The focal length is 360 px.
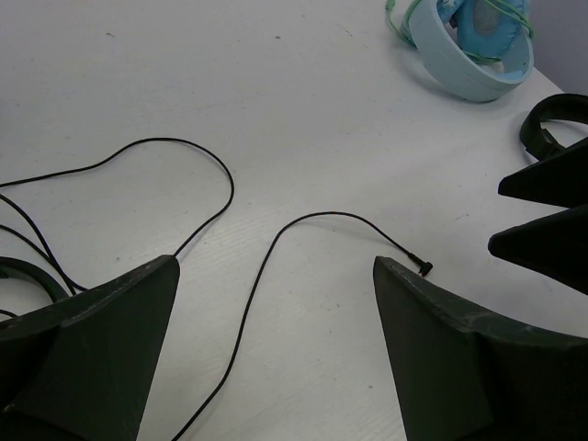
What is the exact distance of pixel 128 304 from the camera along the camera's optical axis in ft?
0.35

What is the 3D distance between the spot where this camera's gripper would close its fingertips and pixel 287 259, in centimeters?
16.5

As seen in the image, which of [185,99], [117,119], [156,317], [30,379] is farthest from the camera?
[185,99]

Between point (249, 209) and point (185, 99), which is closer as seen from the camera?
point (249, 209)

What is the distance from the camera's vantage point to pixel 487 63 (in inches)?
21.19

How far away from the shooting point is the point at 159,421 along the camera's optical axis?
0.23 meters

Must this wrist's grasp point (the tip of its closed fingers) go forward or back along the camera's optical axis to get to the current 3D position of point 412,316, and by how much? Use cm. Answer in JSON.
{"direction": "back", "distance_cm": 4.6}

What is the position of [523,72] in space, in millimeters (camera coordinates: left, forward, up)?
(-318, 481, 205)

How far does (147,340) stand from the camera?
0.395ft

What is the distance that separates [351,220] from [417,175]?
10.7cm

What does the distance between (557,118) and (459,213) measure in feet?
0.85

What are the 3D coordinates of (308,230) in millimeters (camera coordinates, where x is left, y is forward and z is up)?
(-19, 333, -6)

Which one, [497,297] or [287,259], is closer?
[287,259]

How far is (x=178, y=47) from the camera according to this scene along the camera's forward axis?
43.2cm

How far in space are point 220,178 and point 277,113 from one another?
11.4 cm

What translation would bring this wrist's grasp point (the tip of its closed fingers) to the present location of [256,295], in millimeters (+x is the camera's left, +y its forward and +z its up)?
(19, 142, -41)

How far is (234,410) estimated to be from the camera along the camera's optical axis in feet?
0.81

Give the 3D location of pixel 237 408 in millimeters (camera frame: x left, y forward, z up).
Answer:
(34, 247, -127)

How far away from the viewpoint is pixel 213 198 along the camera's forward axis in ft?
1.09

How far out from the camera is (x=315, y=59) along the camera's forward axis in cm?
47.1

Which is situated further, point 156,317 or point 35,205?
point 35,205

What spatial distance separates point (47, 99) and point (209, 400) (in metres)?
0.32

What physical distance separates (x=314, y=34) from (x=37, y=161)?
0.38 meters

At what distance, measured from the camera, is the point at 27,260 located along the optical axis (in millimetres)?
271

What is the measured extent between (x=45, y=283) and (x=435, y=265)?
1.050 feet

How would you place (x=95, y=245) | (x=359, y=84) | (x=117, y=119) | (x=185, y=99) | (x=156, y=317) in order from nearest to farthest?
(x=156, y=317) < (x=95, y=245) < (x=117, y=119) < (x=185, y=99) < (x=359, y=84)

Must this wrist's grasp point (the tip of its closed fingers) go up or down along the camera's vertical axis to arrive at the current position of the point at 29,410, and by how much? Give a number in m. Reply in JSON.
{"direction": "down", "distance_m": 0.018}
